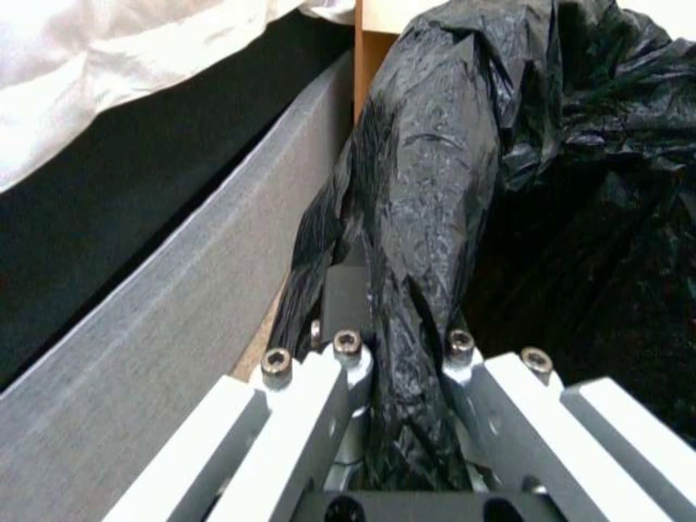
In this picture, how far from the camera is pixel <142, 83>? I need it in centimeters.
Approx. 28.5 centimeters

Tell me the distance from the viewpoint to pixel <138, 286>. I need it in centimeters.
Approx. 35.8 centimeters

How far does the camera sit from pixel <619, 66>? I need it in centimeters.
Approx. 14.7 centimeters

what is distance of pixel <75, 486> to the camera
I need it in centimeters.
Approx. 30.5 centimeters

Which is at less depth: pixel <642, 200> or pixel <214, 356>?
Pixel <642, 200>

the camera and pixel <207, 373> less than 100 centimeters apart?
Yes

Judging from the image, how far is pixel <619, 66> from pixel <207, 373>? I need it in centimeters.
Approx. 46.2 centimeters

